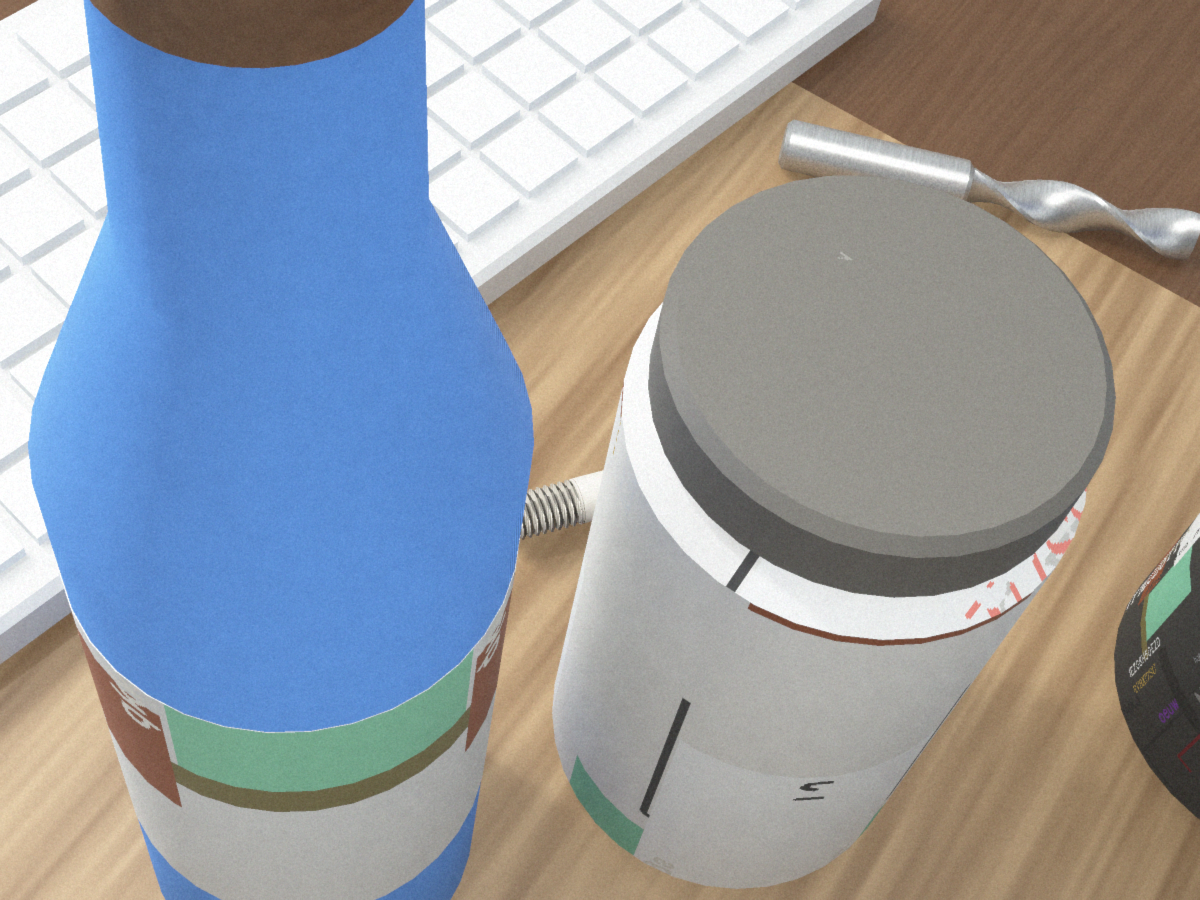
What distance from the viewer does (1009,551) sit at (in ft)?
0.731

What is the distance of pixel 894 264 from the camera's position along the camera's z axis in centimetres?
23.9

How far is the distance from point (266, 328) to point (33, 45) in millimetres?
264

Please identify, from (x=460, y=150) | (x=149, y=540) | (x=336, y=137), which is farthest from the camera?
(x=460, y=150)

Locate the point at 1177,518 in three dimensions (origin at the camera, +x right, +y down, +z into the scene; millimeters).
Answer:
(129, 15, 384)

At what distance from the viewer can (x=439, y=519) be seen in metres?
0.191

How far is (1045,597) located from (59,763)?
204 millimetres

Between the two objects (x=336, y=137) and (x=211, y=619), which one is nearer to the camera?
(x=336, y=137)

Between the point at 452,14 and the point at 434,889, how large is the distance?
21.7cm

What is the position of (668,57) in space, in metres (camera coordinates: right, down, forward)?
(0.017, -0.096, 0.420)

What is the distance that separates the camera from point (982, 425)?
0.227m

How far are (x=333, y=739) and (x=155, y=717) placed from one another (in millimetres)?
23

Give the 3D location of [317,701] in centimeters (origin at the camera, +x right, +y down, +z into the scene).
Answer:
(-3.4, 3.0, 20.5)

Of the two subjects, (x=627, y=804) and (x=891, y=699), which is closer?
(x=891, y=699)

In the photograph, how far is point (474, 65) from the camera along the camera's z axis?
41.3 cm

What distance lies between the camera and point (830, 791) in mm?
280

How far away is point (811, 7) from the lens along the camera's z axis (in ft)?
1.432

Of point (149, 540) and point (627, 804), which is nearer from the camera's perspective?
point (149, 540)

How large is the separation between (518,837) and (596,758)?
0.105 ft

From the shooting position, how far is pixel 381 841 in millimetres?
255

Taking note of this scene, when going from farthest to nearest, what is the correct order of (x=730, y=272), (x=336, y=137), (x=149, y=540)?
(x=730, y=272) → (x=149, y=540) → (x=336, y=137)

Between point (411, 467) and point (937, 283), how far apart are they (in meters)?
0.090

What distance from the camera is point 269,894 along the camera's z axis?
0.873 ft
